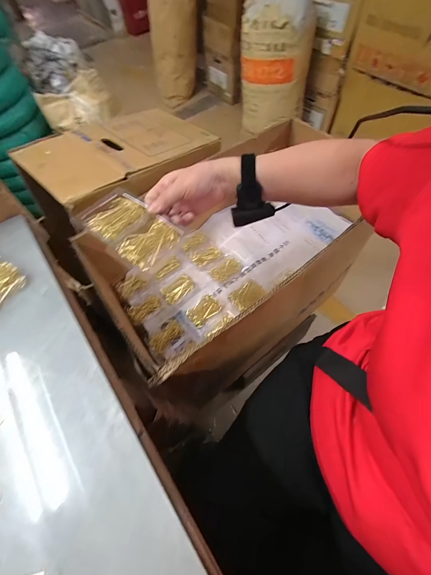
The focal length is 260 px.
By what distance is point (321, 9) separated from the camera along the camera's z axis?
4.265 ft

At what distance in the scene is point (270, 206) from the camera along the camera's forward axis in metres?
0.42

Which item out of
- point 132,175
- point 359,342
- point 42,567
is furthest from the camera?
point 132,175

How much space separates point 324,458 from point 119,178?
0.65 m

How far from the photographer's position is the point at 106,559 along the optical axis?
0.23 meters

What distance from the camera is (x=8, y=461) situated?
274 mm

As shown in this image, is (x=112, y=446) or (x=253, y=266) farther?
(x=253, y=266)

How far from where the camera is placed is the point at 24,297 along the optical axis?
1.198ft

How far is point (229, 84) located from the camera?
2.24 metres

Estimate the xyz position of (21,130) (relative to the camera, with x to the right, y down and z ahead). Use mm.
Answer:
(-800, -652, 1088)

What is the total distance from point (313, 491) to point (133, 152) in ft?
2.65

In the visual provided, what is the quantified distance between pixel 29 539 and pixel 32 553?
1.1 cm

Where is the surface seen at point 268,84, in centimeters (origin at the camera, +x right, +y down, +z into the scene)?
(29.9, -114.7, 142.4)

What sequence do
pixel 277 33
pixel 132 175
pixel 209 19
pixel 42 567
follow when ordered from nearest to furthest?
pixel 42 567 < pixel 132 175 < pixel 277 33 < pixel 209 19

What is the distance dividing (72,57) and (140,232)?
1.51 m

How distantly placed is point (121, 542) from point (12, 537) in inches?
3.78

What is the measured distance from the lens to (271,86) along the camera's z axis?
1.44m

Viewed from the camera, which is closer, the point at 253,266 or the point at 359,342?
the point at 359,342

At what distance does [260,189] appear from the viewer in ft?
1.24

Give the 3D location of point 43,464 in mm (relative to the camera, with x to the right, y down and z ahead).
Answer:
(-166, 171, 272)

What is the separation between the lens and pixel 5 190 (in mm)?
429

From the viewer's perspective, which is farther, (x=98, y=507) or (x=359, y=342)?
(x=359, y=342)

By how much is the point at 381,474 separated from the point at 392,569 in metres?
0.10
